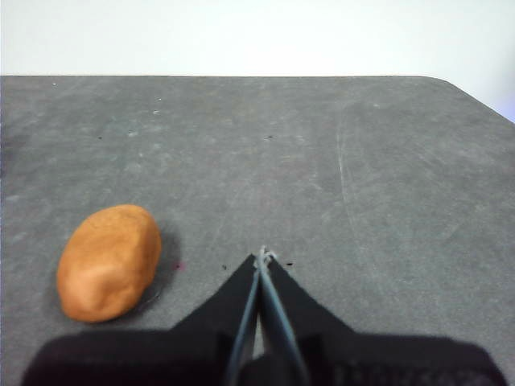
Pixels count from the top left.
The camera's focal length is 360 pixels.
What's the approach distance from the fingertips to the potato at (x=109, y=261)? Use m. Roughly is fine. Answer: 0.08
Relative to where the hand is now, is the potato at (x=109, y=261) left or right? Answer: left
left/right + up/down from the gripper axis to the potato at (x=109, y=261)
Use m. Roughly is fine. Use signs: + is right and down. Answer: [-0.10, 0.05]
